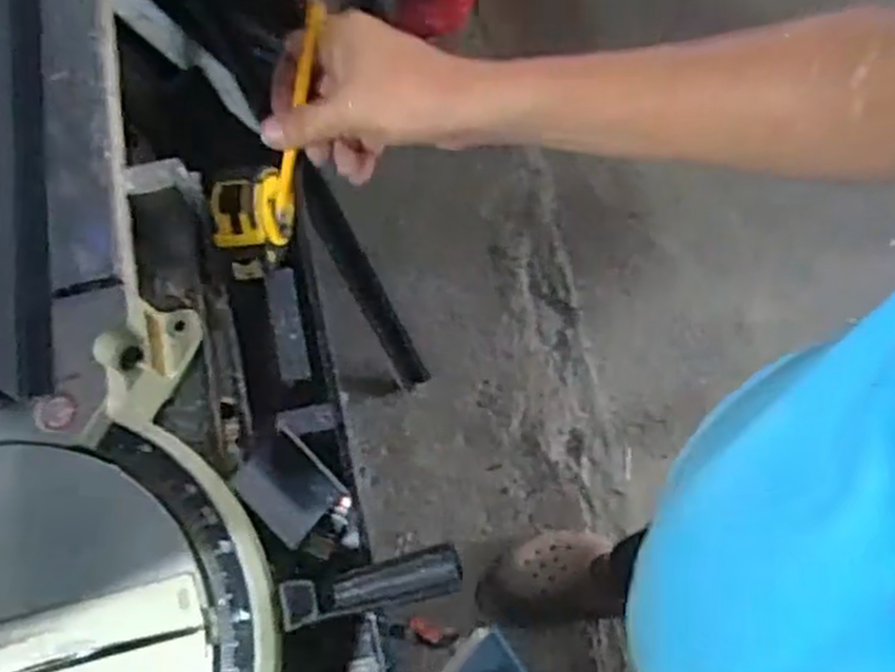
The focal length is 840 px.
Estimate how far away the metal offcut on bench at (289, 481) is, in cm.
58.9
